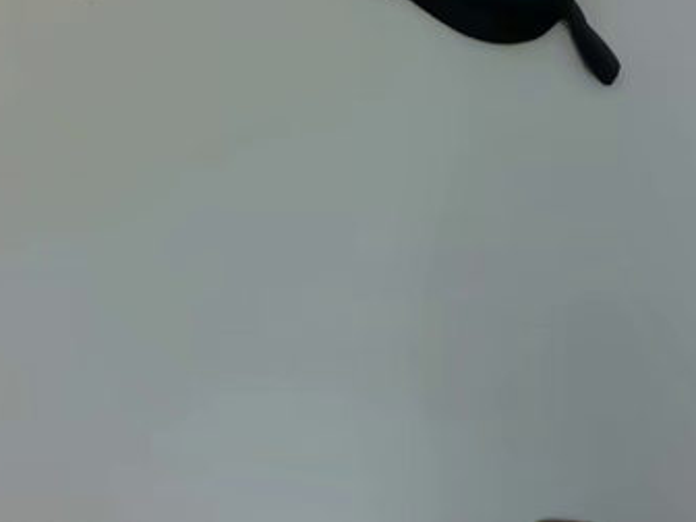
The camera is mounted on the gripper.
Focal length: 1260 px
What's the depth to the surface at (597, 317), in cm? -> 49.2
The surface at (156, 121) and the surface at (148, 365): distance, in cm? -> 10.8
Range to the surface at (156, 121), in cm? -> 52.8
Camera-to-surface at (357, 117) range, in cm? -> 52.9
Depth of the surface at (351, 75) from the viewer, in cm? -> 53.7
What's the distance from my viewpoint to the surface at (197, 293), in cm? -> 49.6
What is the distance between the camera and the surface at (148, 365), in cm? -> 48.4
